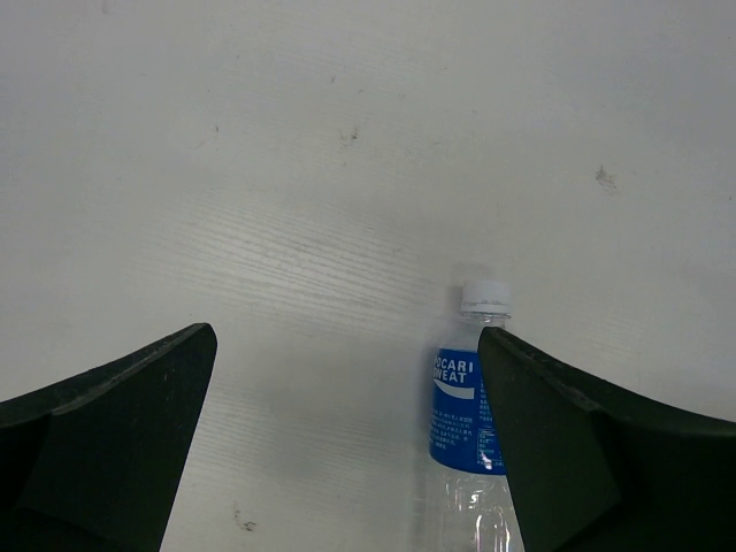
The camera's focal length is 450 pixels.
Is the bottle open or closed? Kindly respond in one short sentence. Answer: The bottle is closed with its cap on.
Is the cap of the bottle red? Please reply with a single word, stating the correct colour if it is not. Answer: White.
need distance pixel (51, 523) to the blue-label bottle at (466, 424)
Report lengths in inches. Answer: 8.5 inches
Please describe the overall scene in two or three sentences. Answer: A clear plastic bottle with a blue Pocari Sweat label and a white cap lies on a pale surface marked by a few dark scuffs. Two dark gripper fingers extend into the view from the lower left and lower right, and the right one partly covers the bottle. The rest of the surface is otherwise bare.
